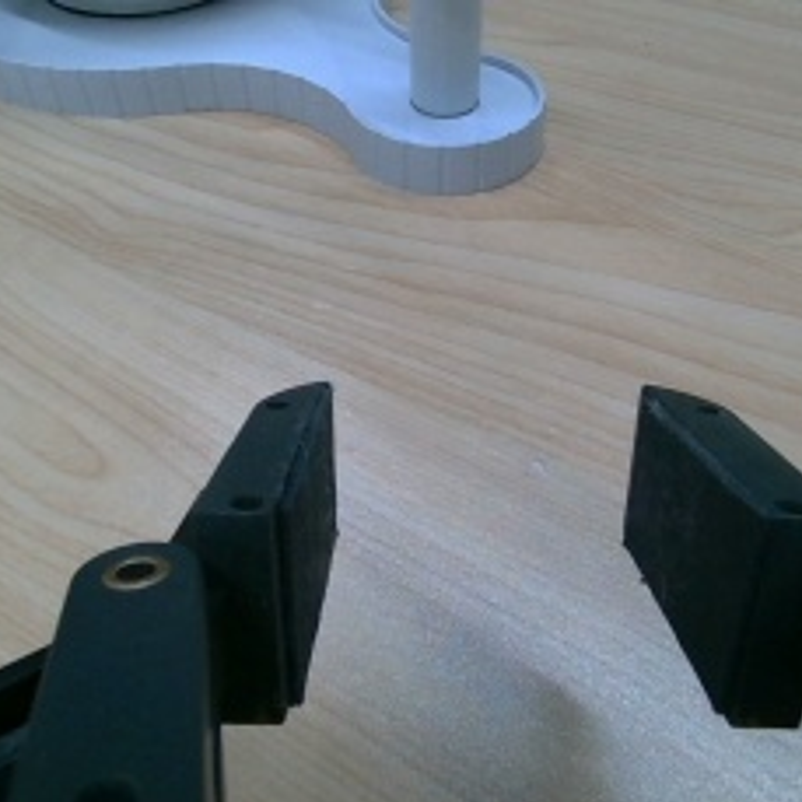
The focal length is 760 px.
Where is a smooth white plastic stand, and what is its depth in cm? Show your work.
Pixel: (313, 61)
Endpoints: (5, 98), (544, 98)
Size in pixels = 544 - 5 = 539 px
Actual size ≈ 17.2 cm
Depth = focal length * actual size / size in pixels = 760 * 17.2 / 539 = 24.3 cm
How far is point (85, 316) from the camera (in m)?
0.180
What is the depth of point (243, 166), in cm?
22.3
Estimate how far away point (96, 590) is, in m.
0.064
